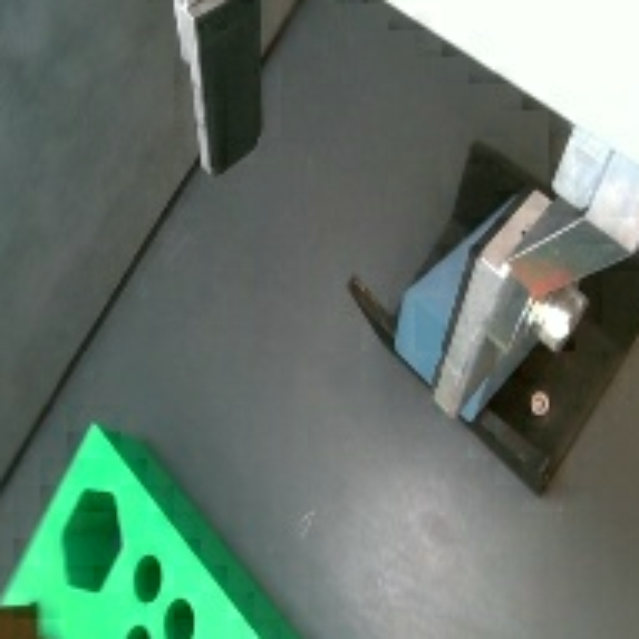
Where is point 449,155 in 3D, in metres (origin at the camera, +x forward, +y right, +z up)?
(0.369, 0.090, 0.084)

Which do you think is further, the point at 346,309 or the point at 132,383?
the point at 132,383

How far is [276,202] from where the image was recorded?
0.412 meters

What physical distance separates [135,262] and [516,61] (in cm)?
41.9

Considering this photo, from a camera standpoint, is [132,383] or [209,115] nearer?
[209,115]

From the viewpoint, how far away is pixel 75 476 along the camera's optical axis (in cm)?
35.3

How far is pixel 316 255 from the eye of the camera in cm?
38.7

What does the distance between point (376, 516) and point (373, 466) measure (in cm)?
2.4

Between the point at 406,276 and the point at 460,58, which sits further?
the point at 460,58

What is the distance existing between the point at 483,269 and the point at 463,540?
228 mm

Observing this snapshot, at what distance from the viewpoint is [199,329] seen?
1.342 ft

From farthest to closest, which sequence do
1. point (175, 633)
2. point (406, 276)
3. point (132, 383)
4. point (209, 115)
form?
point (132, 383), point (406, 276), point (175, 633), point (209, 115)

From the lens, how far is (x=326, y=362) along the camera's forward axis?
362 millimetres

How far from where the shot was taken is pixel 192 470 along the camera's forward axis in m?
0.379

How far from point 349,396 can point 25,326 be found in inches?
10.95

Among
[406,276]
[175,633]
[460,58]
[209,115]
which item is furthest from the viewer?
[460,58]

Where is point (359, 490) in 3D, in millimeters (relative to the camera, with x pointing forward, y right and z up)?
(332, 25, -82)

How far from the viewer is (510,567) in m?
0.291

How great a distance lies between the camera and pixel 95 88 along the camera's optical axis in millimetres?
414

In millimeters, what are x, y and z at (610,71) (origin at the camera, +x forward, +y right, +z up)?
(66, 35, 22)

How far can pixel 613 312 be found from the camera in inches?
11.45

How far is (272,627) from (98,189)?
0.294 metres
